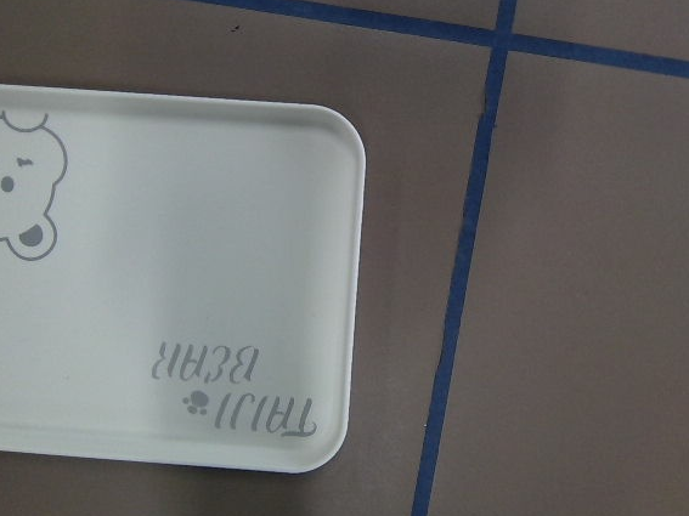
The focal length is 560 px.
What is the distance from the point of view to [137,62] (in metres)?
0.340

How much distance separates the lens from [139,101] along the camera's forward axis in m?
0.339

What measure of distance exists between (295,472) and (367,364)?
0.262ft

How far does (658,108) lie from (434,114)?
0.443 ft

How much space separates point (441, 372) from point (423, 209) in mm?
102

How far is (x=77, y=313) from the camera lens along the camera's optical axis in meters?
0.354

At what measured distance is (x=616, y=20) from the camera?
12.90 inches

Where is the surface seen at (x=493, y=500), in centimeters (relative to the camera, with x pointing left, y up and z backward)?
(-9.5, -15.4, -35.6)

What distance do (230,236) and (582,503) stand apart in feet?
0.913

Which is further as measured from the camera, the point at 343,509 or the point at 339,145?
the point at 343,509

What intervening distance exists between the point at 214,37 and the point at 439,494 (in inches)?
12.41

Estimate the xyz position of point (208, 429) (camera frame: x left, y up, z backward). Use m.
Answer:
(0.085, -0.107, -0.357)

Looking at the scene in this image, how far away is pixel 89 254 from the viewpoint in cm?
35.1

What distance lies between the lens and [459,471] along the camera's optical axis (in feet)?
1.164

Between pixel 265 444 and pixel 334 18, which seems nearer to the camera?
pixel 334 18

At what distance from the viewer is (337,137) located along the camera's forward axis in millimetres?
337

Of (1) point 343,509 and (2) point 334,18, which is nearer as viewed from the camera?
(2) point 334,18

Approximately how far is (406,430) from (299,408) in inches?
2.69

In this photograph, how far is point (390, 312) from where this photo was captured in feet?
1.139

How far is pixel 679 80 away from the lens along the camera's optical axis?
1.080 feet

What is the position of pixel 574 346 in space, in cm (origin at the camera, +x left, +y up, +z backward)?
(-14.3, -5.5, -34.6)
